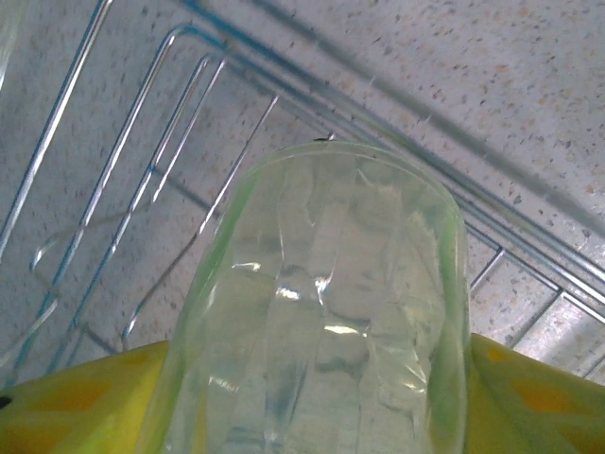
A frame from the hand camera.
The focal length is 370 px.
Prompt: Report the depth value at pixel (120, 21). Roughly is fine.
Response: about 21 centimetres

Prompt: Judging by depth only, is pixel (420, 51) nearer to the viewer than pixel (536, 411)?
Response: no

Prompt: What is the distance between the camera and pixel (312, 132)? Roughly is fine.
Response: about 19 centimetres

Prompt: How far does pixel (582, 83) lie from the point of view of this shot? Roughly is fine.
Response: about 16 centimetres

